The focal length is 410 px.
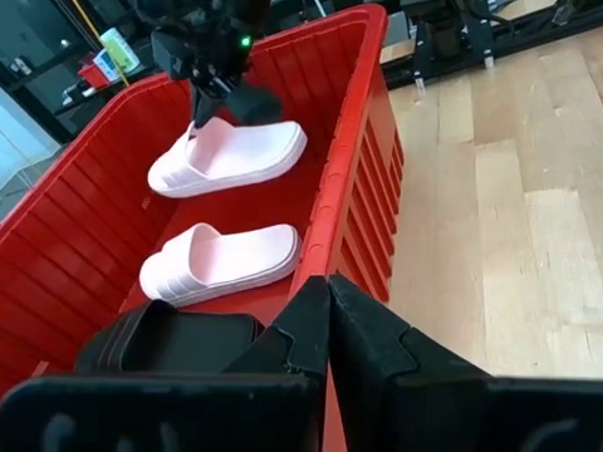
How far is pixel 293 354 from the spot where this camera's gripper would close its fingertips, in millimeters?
45

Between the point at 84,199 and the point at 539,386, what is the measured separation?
2.021 feet

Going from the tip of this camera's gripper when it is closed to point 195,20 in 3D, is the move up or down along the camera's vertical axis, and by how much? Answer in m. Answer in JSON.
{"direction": "up", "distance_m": 0.231}

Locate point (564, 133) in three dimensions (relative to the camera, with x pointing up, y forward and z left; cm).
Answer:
(11.3, 50.9, -32.1)

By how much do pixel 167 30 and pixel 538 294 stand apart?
1.463ft

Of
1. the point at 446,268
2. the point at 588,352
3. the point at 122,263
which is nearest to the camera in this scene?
the point at 588,352

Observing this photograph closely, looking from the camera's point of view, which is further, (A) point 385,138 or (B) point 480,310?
(A) point 385,138

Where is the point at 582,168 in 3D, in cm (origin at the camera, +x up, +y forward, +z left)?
(6.3, 46.4, -31.1)

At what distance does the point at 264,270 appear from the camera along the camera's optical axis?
1.641 ft

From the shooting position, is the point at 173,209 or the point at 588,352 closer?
the point at 588,352

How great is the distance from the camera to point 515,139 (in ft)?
1.769

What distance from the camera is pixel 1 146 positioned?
164.10 inches

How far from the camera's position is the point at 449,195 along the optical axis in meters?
0.524

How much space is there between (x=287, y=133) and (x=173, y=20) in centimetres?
16.5

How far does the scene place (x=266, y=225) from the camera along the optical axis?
617mm

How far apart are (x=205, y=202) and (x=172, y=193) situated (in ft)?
0.566

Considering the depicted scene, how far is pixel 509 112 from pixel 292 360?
0.620 metres

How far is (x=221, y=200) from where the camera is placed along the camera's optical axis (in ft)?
2.324

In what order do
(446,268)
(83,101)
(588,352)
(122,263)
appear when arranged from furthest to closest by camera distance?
(83,101), (122,263), (446,268), (588,352)

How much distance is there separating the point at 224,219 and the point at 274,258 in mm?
198

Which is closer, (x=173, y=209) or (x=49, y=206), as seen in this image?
(x=49, y=206)

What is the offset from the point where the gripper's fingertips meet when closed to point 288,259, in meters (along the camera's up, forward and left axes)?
(-0.021, 0.388, 0.022)

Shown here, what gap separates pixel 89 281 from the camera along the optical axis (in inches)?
21.74

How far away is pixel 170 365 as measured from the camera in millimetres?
447

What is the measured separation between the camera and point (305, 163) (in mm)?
684

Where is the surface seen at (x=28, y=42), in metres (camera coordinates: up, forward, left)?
(1.829, 3.884, 2.715)

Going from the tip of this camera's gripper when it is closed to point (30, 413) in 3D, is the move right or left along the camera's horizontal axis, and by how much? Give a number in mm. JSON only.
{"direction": "left", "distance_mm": 28}
